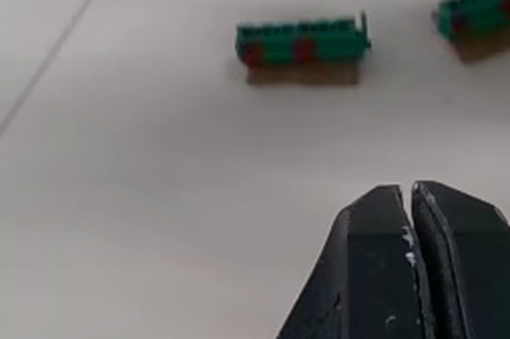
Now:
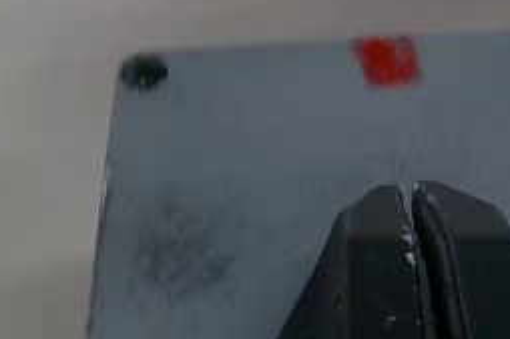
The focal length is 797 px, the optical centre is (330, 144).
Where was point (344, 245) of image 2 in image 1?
on the gripper
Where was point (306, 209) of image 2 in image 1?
out of view
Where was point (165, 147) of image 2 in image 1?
hidden
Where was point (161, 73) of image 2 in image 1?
hidden
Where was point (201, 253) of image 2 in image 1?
out of view
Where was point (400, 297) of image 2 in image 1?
on the gripper
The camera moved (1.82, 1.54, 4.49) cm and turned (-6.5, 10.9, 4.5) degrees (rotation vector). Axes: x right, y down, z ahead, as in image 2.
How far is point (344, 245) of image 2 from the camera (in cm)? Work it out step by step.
In image 1: it moves with the camera, so can't triangulate
Depth by eye ≈ 8.2 cm
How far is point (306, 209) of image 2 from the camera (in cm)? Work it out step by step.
In image 1: out of view, so can't triangulate
Depth by eye ≈ 10.8 cm
